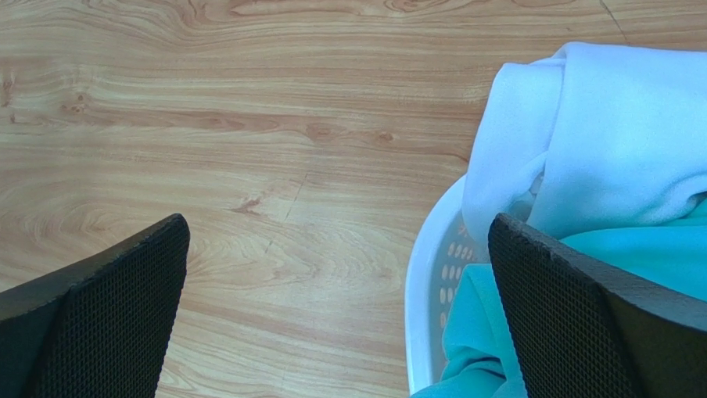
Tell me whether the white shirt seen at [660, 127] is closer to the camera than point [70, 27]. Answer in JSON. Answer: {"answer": true}
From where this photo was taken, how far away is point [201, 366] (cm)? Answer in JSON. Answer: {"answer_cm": 36}
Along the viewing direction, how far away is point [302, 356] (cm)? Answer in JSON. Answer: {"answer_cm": 34}
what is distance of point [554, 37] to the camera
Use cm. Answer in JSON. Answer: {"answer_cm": 31}
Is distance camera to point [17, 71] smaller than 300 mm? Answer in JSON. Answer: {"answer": false}
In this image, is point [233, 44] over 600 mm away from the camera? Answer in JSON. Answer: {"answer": false}
